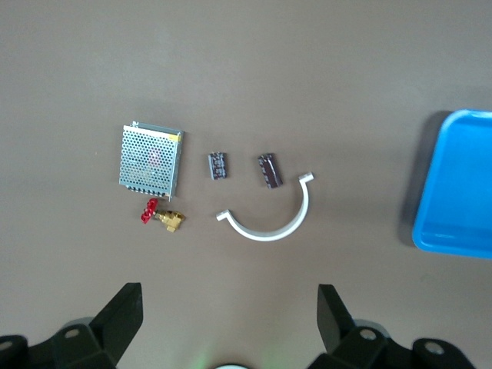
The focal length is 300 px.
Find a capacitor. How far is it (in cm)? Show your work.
Pixel: (269, 170)
Edge pixels: (264, 153), (275, 187)
Size in the image = sqrt((275 - 264)^2 + (187 - 153)^2) = 36 px
Physical size ≈ 6.5 cm
Depth = focal length * physical size / size in the image = 300 * 6.5 / 36 = 54.2 cm
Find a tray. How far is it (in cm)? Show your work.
Pixel: (461, 184)
Edge pixels: (452, 114), (452, 254)
Size in the image = 254 - 114 = 140 px
Physical size ≈ 26.3 cm
Depth = focal length * physical size / size in the image = 300 * 26.3 / 140 = 56.4 cm
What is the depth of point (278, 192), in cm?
58.0
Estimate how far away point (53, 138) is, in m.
0.57
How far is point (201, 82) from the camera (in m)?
0.54
